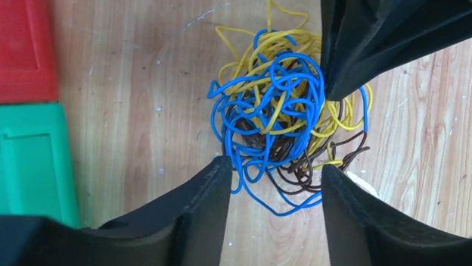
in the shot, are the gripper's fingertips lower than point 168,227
no

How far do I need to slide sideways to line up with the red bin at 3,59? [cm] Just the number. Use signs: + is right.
-12.8

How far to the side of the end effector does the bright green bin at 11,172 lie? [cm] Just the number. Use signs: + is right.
-12.6

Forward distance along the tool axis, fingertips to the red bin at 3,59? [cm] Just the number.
3.6

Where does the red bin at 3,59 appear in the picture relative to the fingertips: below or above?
above

